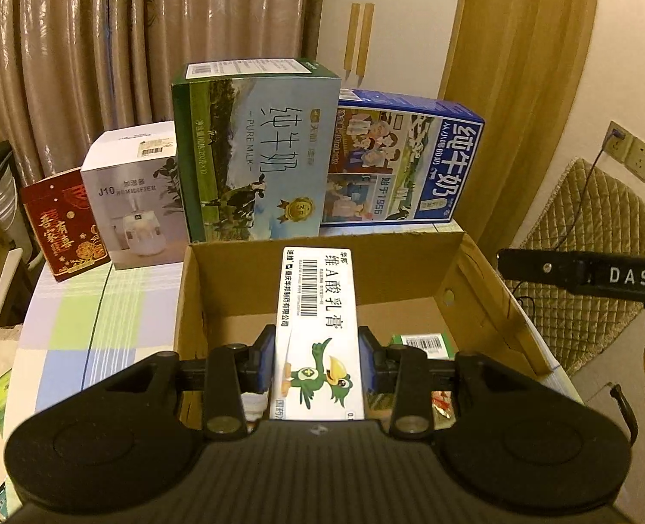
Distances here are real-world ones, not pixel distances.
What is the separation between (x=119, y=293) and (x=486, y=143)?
776 millimetres

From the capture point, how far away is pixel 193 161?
1.165ft

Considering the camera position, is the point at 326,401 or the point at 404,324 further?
the point at 404,324

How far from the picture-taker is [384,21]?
0.61 meters

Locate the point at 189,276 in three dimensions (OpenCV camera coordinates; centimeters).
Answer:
(-12.6, 1.4, 28.7)

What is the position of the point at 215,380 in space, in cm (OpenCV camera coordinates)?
(-2.8, 3.2, 7.8)

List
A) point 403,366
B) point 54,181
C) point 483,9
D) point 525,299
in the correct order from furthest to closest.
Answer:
point 525,299 > point 483,9 > point 54,181 > point 403,366

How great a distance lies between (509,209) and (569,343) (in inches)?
17.25

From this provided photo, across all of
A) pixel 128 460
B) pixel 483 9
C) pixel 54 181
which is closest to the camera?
pixel 128 460

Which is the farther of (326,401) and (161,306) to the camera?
(161,306)

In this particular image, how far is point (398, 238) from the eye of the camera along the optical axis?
14.11 inches

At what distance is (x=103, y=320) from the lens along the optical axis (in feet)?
1.19

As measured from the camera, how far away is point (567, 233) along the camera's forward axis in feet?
2.25

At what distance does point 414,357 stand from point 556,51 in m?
0.85

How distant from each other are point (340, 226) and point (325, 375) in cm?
44.8

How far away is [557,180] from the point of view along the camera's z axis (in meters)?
0.74

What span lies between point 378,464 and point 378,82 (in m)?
0.84

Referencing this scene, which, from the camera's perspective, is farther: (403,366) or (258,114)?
(258,114)

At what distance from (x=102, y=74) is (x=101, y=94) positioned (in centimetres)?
8.2

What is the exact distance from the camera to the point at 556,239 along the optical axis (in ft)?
2.37

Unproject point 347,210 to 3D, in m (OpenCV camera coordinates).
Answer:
(0.043, -0.087, 0.542)

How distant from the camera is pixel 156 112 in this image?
1.06 metres

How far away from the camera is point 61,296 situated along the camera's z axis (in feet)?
1.21
